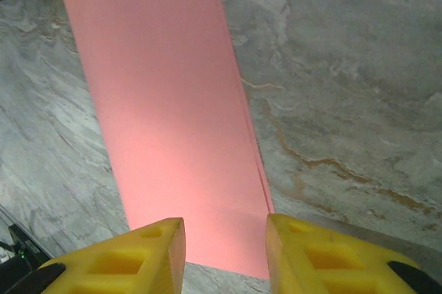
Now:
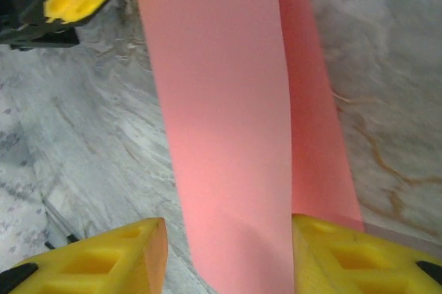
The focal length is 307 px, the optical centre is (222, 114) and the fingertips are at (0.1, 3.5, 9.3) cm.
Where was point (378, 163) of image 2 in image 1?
[282, 146]
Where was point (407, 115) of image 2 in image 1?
[304, 100]
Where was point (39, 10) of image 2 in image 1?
out of view
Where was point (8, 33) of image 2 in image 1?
out of view
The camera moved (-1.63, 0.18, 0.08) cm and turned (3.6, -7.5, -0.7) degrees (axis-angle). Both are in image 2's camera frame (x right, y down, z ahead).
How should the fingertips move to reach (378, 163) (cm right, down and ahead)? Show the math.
Match in image 1: (282, 146)
Lens distortion: small
Without the rotation = (282, 146) rotated by (-3.6, 7.5, 0.7) degrees = (325, 168)
Shift in x = 325 − 378 = -53 px
Pixels from centre = 325 − 222 = 103 px
Depth = (focal length × move right − pixels from centre × move ahead) / shift = (307 × (-1.63) − 103 × 0.08) / (-53) = (-500.41 − 8.24) / (-53) = -508.65 / (-53) = 9.6 cm
Right of the camera = (x − centre x) × depth / focal length = (378 − 222) × 9.6 / 307 = 4.9 cm
Down from the camera = (y − centre y) × depth / focal length = (163 − 114) × 9.6 / 307 = 1.5 cm
Offset = (right, down, depth) − fingertips = (4.9, 1.5, 9.6) − (0.1, 3.5, 9.3) = (4.8, -2.0, 0.3) cm
Between the fingers? maybe
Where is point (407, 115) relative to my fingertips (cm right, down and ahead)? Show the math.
Match in image 1: (304, 100)
Lens distortion: small
Without the rotation = (304, 100) rotated by (-3.6, 7.5, 0.7) degrees = (349, 120)
Shift in x = 349 − 407 = -58 px
Pixels from centre = 349 − 222 = 127 px
Depth = (focal length × move right − pixels from centre × move ahead) / shift = (307 × (-1.63) − 127 × 0.08) / (-58) = (-500.41 − 10.16) / (-58) = -510.57 / (-58) = 8.8 cm
Right of the camera = (x − centre x) × depth / focal length = (407 − 222) × 8.8 / 307 = 5.3 cm
Down from the camera = (y − centre y) × depth / focal length = (115 − 114) × 8.8 / 307 = 0.0 cm
Offset = (right, down, depth) − fingertips = (5.3, 0.0, 8.8) − (0.1, 3.5, 9.3) = (5.2, -3.5, -0.5) cm
Between the fingers? no
